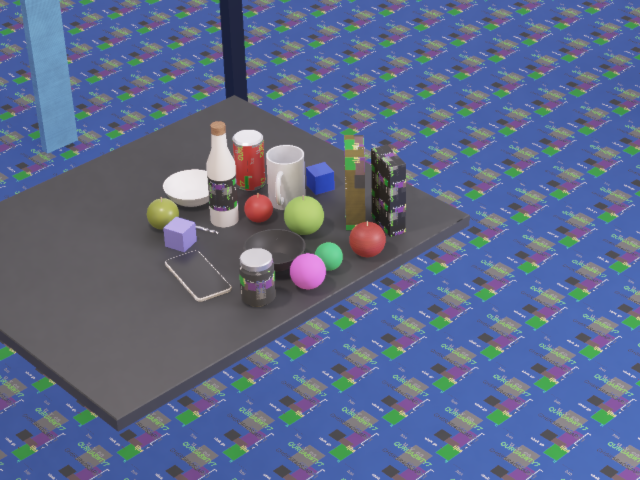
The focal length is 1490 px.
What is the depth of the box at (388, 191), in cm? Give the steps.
True size ≈ 18.4 cm
Endpoints: (388, 146), (388, 234)
Size in pixels = 234 − 146 = 88 px
Distance = focal length × true size / size in pixels = 1490 × 18.4 / 88 = 311.5 cm
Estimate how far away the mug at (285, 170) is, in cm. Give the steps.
True size ≈ 12.7 cm
Endpoints: (284, 145), (287, 203)
Size in pixels = √((287 − 284)² + (203 − 145)²) = 58 px
Distance = focal length × true size / size in pixels = 1490 × 12.7 / 58 = 326.3 cm
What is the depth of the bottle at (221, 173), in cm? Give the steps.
True size ≈ 5.8 cm
Endpoints: (207, 175), (235, 173)
Size in pixels = √((235 − 207)² + (175 − 173)²) = 28 px
Distance = focal length × true size / size in pixels = 1490 × 5.8 / 28 = 308.6 cm
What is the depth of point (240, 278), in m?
2.889
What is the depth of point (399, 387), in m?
3.982
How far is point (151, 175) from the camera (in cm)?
332.8
